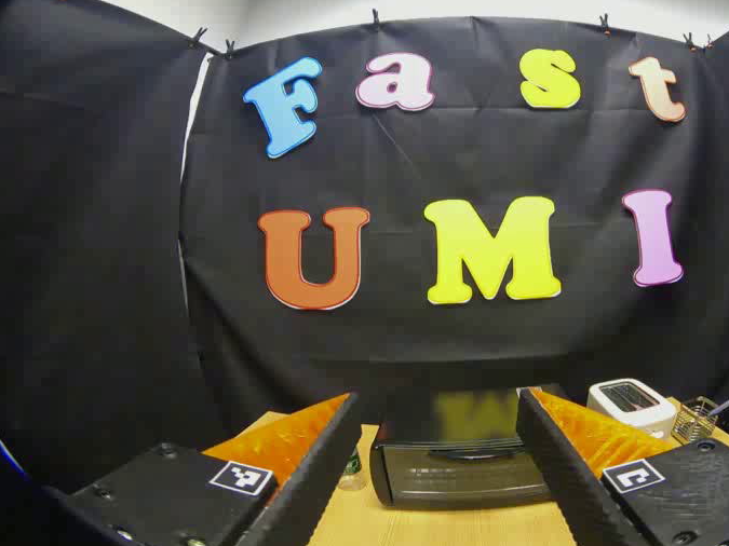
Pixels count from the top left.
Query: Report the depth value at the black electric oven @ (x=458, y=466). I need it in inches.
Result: 15.9 in.
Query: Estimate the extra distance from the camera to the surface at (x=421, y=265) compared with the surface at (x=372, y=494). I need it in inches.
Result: 12.6 in.
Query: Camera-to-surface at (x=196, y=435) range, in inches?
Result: 33.5 in.
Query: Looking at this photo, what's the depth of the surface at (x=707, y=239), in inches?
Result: 22.3 in.
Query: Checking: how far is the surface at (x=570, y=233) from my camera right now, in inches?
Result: 28.6 in.
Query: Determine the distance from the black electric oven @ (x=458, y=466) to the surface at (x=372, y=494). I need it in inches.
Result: 8.2 in.
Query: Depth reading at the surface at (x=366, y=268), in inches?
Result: 33.3 in.
